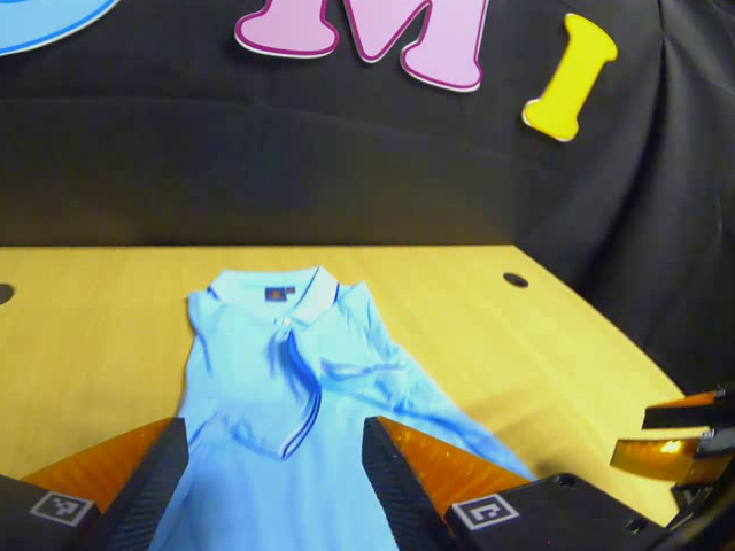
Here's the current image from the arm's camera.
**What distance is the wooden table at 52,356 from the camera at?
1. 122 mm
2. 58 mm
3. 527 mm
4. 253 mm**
4

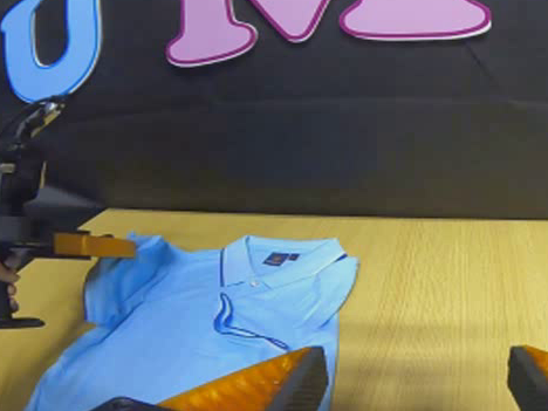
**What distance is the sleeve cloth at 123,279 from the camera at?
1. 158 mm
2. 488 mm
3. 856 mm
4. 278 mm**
2

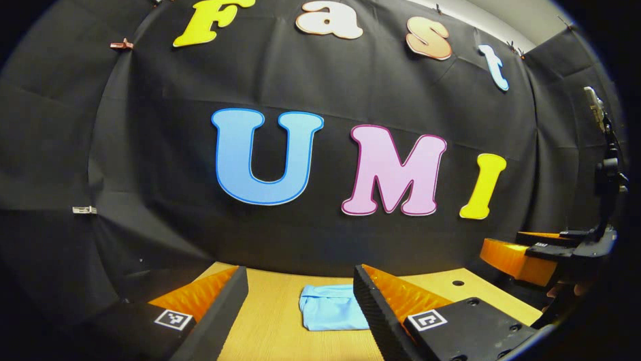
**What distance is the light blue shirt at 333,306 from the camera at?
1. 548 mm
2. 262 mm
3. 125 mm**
1

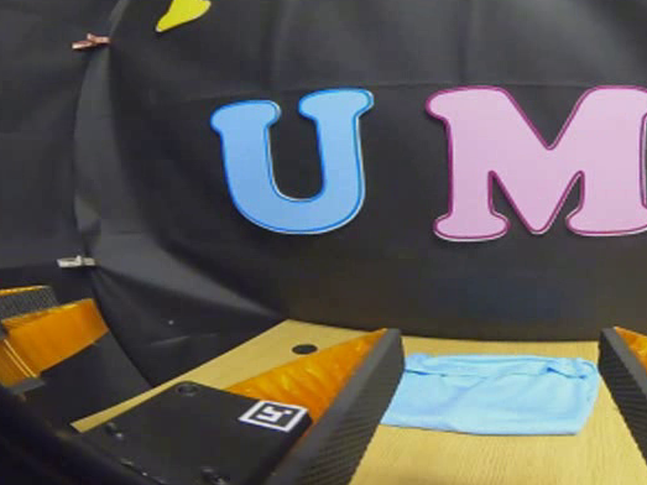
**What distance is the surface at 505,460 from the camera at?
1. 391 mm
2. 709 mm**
1

